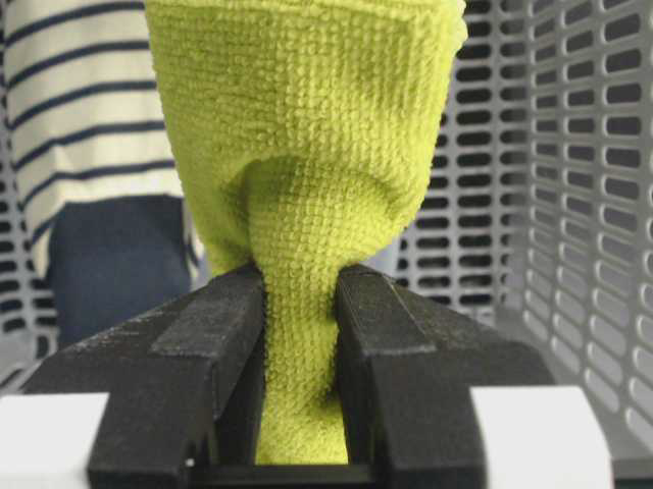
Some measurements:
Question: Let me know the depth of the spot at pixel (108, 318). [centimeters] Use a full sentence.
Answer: Measured from the camera, the spot at pixel (108, 318) is 35.8 cm away.

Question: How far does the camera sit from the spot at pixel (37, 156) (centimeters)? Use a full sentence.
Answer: The spot at pixel (37, 156) has a depth from the camera of 32.3 cm.

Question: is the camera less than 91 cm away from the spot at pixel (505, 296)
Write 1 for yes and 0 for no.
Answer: 1

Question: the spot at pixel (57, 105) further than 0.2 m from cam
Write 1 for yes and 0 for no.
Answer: 1

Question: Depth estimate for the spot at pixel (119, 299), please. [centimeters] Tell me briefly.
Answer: The spot at pixel (119, 299) sits 35.6 cm from the camera.

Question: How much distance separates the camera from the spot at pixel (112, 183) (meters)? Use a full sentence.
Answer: The range from the camera to the spot at pixel (112, 183) is 0.326 m.

